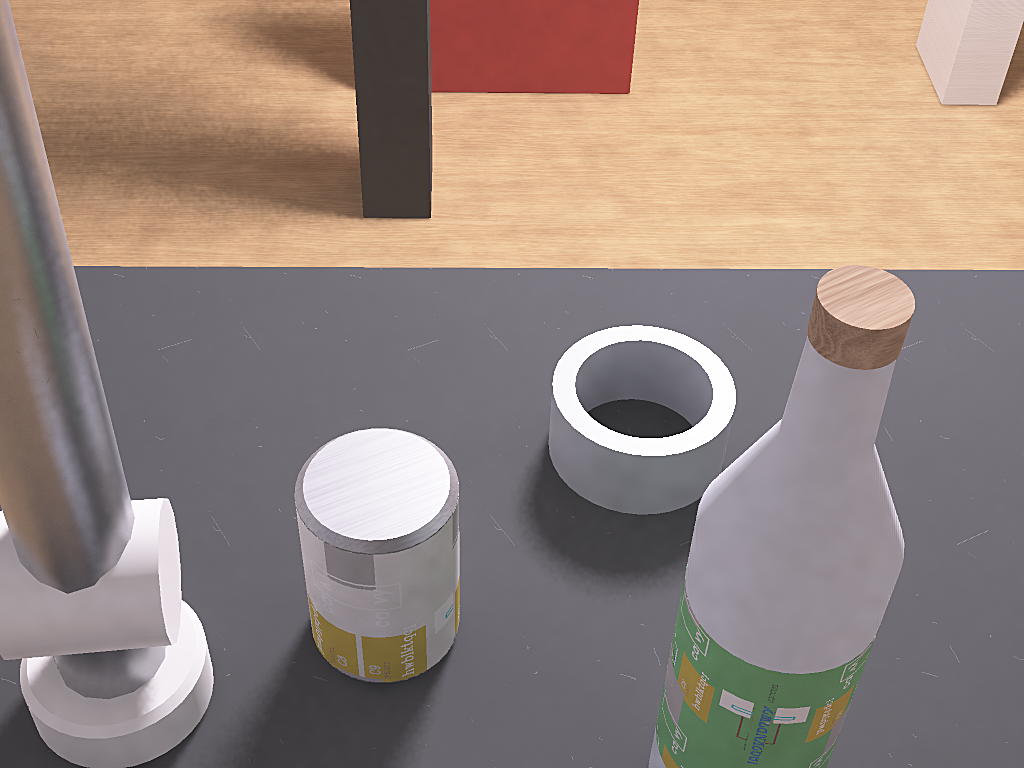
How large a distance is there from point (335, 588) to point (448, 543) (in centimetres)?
5.5

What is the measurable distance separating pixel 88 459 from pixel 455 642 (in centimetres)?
23.3

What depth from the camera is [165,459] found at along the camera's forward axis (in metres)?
0.764

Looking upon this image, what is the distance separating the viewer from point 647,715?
2.156ft

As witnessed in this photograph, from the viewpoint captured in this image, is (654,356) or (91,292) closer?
(654,356)

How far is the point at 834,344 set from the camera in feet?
1.373

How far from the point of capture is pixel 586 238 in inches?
80.56

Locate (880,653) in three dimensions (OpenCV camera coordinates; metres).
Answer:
(0.186, 0.136, 0.686)

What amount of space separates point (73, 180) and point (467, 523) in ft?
5.160

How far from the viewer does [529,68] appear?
228.0 centimetres

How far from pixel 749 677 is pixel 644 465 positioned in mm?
220

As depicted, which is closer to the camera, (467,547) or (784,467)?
(784,467)

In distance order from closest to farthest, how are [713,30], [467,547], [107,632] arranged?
[107,632] → [467,547] → [713,30]

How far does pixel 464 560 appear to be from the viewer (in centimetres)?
72.0

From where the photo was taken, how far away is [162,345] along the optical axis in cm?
82.9

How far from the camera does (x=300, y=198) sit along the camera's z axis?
2.096 m

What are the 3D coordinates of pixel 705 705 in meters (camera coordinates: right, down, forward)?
(0.076, 0.127, 0.537)

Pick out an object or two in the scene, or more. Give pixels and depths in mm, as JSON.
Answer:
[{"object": "can", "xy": [380, 553], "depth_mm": 589}]
